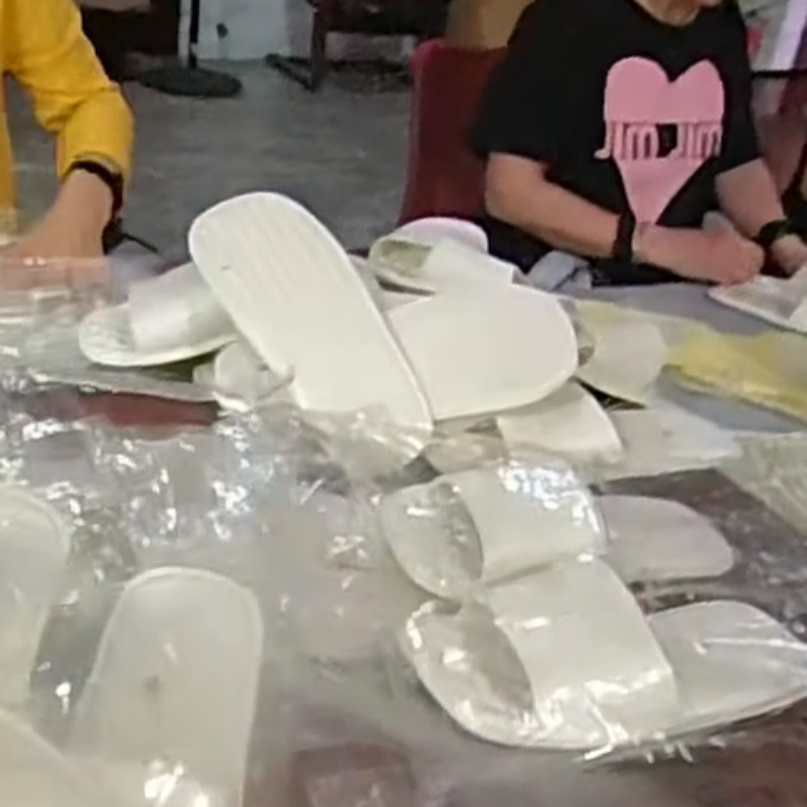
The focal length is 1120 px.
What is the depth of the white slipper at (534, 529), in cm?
73.2
